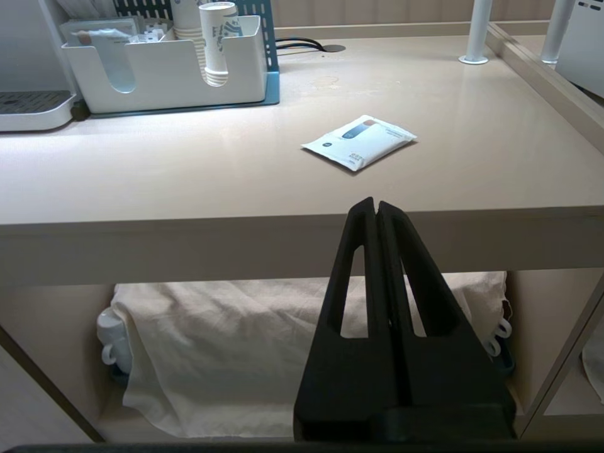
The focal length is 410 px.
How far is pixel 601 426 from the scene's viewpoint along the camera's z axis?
734 millimetres

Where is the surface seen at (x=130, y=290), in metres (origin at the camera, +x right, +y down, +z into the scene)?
(-0.320, 0.122, 0.805)

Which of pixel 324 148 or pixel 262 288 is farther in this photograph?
pixel 262 288

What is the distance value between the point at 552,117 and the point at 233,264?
1.628ft

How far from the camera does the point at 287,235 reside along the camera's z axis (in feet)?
1.475

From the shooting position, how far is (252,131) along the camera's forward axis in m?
0.599

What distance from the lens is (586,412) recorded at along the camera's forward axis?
71.8 cm

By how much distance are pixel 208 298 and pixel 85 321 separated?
0.218 metres

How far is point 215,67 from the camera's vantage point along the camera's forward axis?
25.31 inches

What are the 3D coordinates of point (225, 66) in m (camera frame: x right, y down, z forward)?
(-0.115, -0.243, 0.641)

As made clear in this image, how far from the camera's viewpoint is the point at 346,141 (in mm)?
541

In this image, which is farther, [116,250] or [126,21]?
[126,21]

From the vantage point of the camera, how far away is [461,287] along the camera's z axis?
68.8cm

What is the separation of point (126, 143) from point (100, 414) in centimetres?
53.5

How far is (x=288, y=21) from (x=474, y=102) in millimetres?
533

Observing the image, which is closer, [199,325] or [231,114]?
[231,114]

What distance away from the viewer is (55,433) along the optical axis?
0.771 m

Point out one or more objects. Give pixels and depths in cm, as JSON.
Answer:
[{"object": "table", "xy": [472, 164], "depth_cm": 48.7}]
